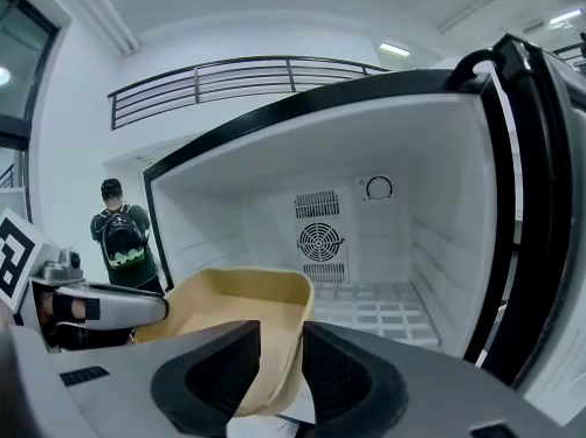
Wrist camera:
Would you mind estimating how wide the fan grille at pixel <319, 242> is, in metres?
About 0.083m.

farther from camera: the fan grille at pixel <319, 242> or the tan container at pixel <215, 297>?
The fan grille.

